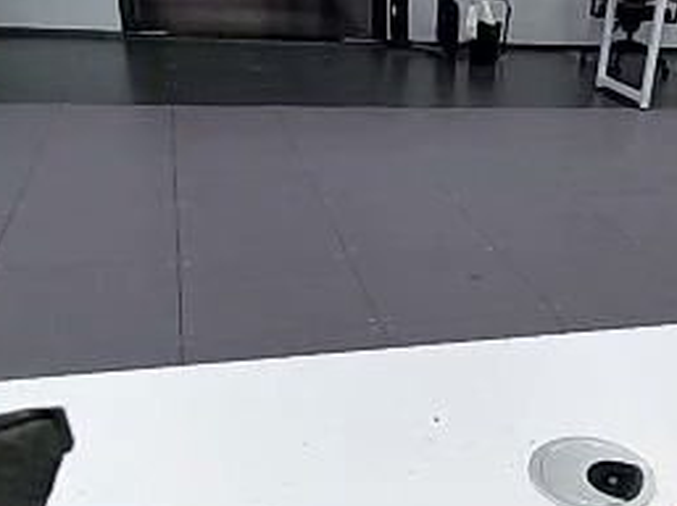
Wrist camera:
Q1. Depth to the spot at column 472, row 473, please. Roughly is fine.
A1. Its depth is about 37 cm.

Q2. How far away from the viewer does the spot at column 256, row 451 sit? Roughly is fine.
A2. The depth is 39 cm.

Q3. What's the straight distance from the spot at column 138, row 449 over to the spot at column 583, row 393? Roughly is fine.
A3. approx 24 cm

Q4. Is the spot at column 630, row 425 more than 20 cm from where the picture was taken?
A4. yes

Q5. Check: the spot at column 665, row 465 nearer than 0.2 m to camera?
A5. no

